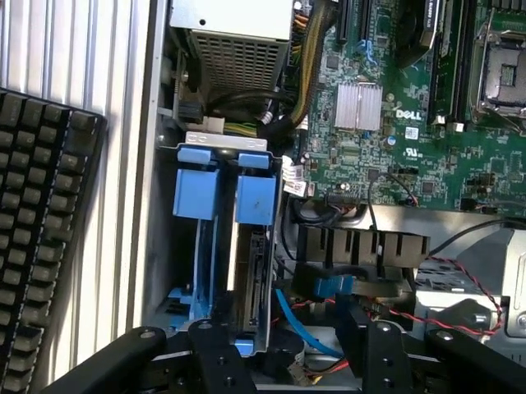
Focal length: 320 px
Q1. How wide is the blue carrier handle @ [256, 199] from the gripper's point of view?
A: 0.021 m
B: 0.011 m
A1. A

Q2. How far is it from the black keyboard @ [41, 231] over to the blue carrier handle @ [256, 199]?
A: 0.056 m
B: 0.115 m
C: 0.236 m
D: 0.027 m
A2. C

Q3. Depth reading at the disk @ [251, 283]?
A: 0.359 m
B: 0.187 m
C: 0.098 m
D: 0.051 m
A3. B

